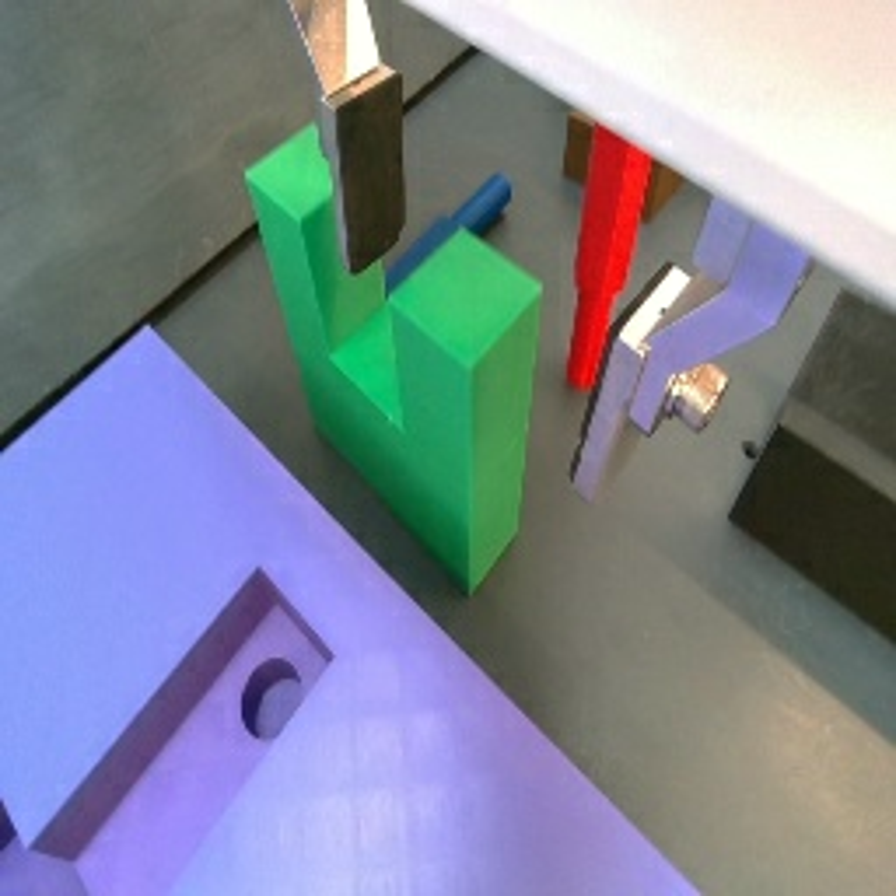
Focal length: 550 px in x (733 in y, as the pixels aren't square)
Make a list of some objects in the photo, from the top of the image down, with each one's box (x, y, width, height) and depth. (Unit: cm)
- brown wooden block: [564, 112, 122, 112], 30.4 cm
- green U-shaped block: [248, 126, 291, 466], 16.0 cm
- red plastic rod: [567, 126, 84, 266], 18.7 cm
- black block: [732, 294, 164, 346], 18.9 cm
- purple plastic board: [0, 332, 693, 564], 17.7 cm

